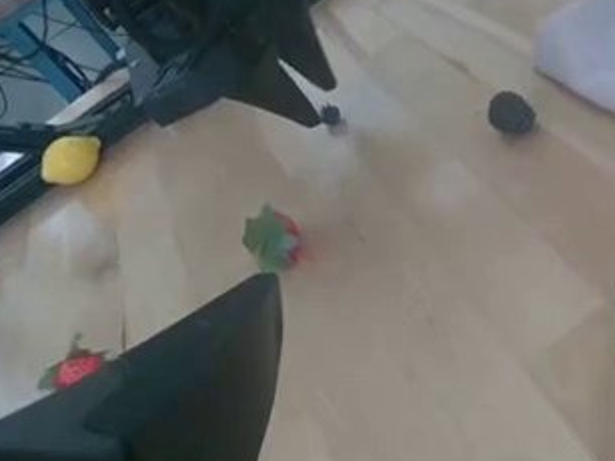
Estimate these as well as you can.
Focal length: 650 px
<question>am i right that point column 505, row 35 is further from camera than point column 135, row 395
Yes or no?</question>
<answer>yes</answer>
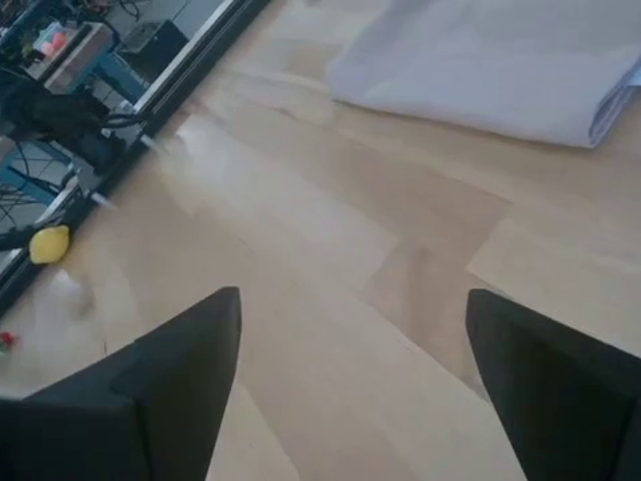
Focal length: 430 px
<question>am i right that point column 32, row 186 is further from camera than point column 270, row 35
Yes or no?</question>
<answer>yes</answer>
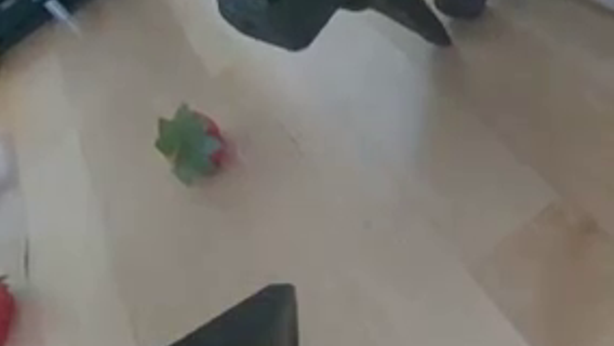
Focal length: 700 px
<question>am i right that point column 119, row 282 is further from camera than point column 519, row 297
Yes or no?</question>
<answer>yes</answer>
